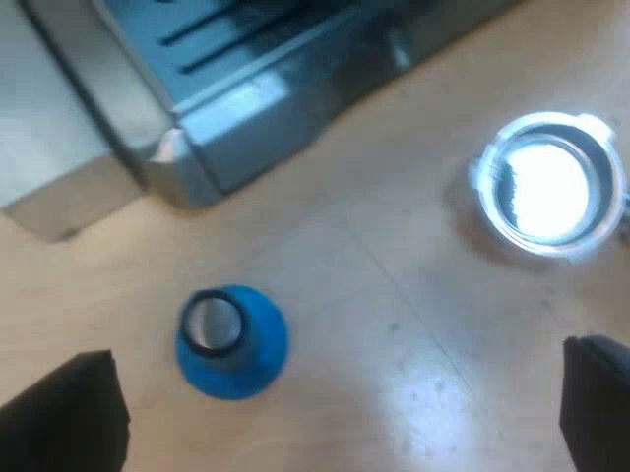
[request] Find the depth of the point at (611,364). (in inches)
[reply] 4.0 in
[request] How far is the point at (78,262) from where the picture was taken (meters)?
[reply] 0.283 m
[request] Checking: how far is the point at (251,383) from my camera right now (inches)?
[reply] 10.2 in
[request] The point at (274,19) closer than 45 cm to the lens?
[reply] yep
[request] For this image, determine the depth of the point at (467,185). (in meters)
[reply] 0.298 m
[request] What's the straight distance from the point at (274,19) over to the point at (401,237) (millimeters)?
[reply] 115 mm
